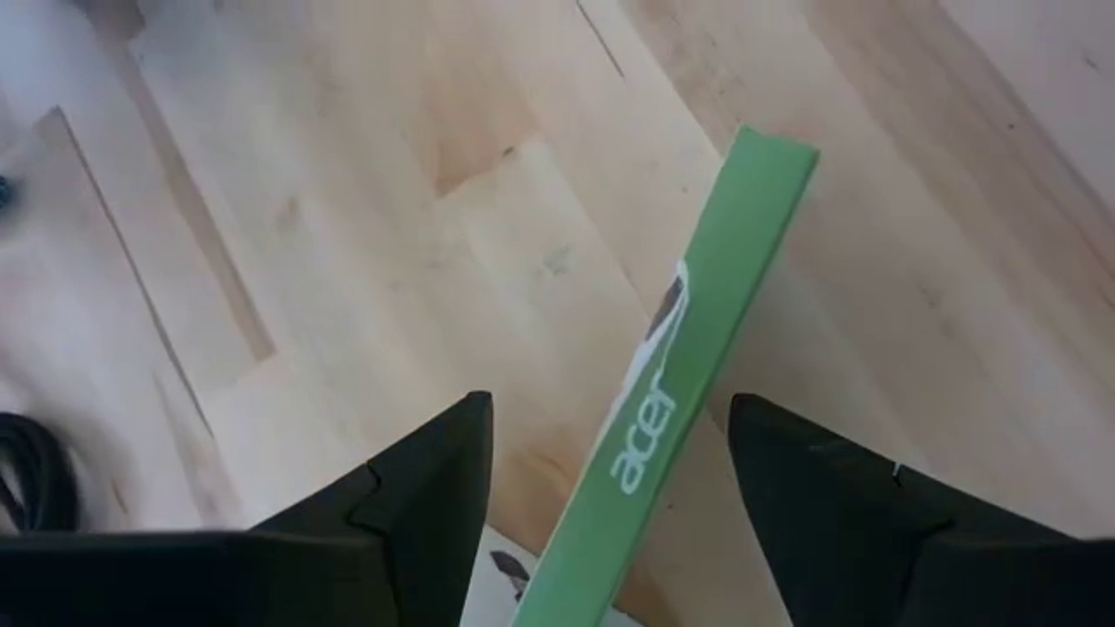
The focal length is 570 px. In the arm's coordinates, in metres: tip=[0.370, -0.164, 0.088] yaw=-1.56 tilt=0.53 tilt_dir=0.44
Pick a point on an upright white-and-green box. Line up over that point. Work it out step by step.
Upright white-and-green box: pixel (689, 373)
Spot straight below the gripper: (614, 417)
Gap right in the image ≈ 0.014 m
Gap up in the image ≈ 0.008 m
Image right, in the arm's axes = (cos(yaw), sin(yaw)) = (cos(-1.56), sin(-1.56)) = (0.011, -1.000)
Image up, in the arm's axes = (-sin(yaw), cos(yaw)) = (1.000, 0.011)
Move = gap right × image right + gap up × image up = 0.014 × (0.011, -1.000) + 0.008 × (1.000, 0.011) = (0.008, -0.014) m
New position = tip + move = (0.370, -0.164) + (0.008, -0.014) = (0.378, -0.178) m
Length of the move = √(0.008² + (-0.014)²) = 0.016 m
Lined up already (within 0.02 m)? 0.016 < 0.02, so yes
